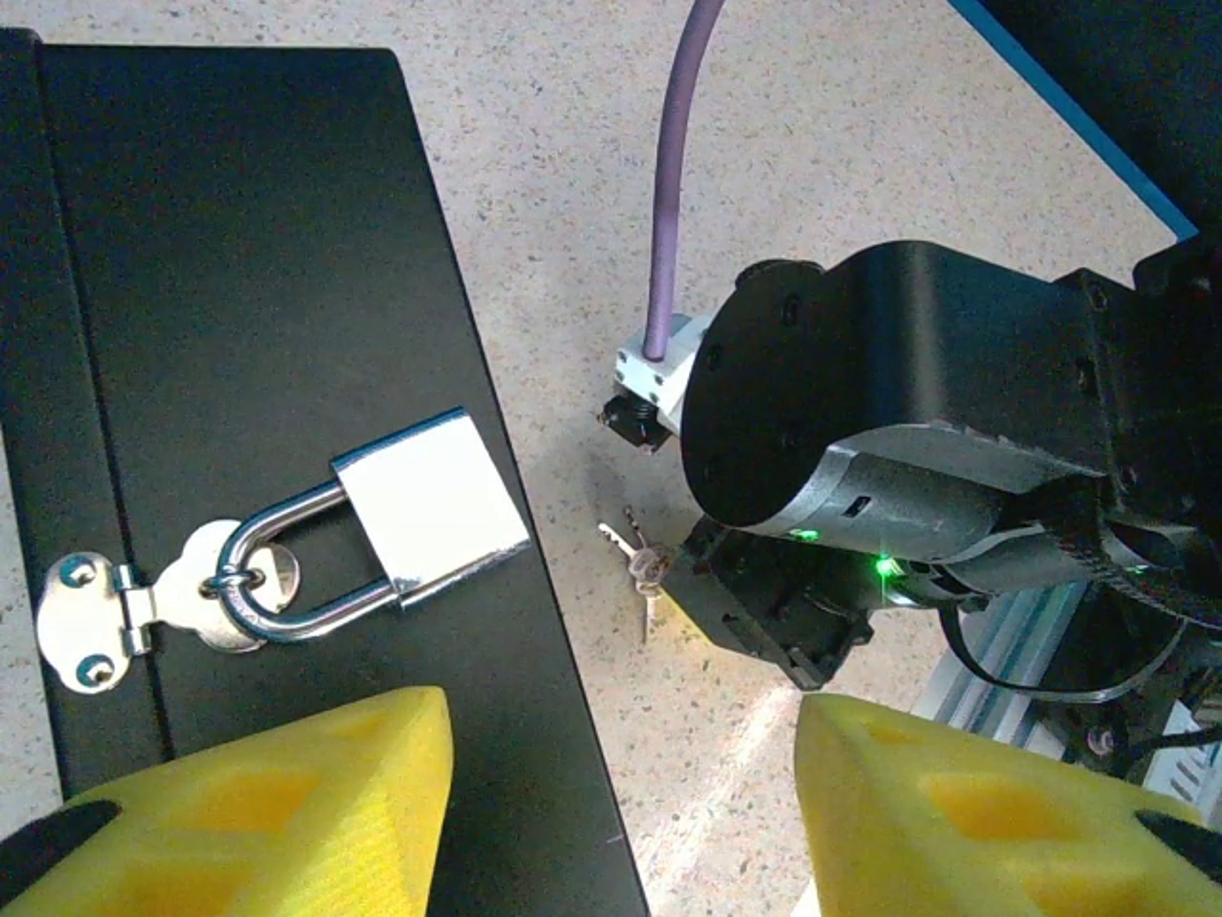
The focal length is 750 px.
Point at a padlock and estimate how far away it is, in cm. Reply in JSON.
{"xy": [430, 507], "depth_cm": 13.1}
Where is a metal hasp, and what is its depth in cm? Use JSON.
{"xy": [96, 612], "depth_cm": 11.8}
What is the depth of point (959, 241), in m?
0.46
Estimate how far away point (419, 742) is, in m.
0.08
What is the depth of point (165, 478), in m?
0.13
